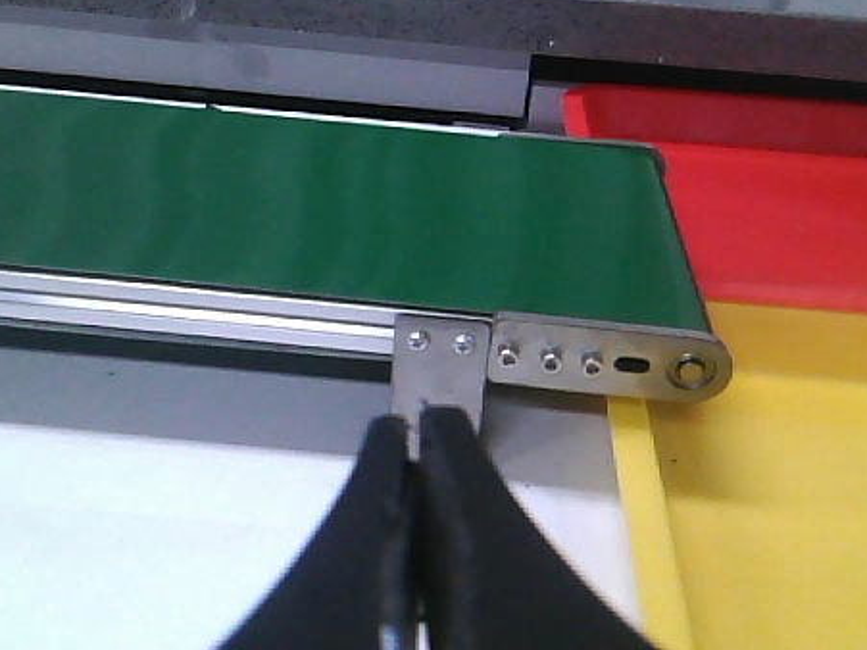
| range to the yellow tray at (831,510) from gripper tips (centimetres) | 28 |
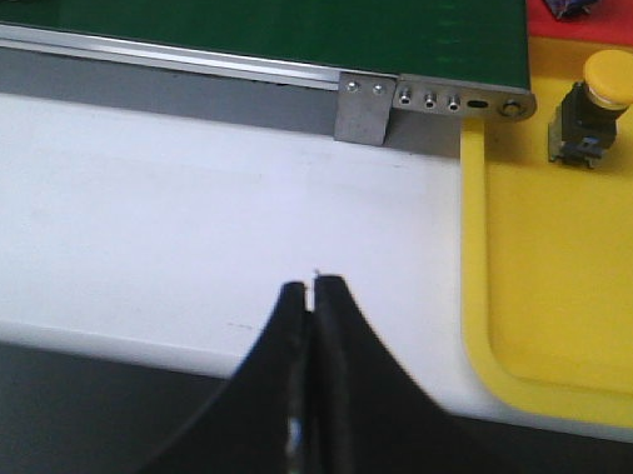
| range to the yellow cap from gripper tips (centimetres) | 29 |
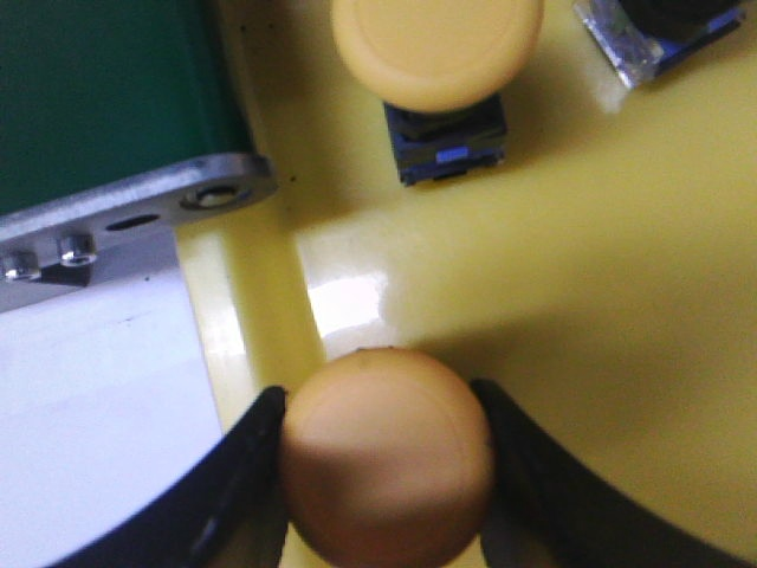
| range to the yellow button from gripper tips (centimetres) | 7 |
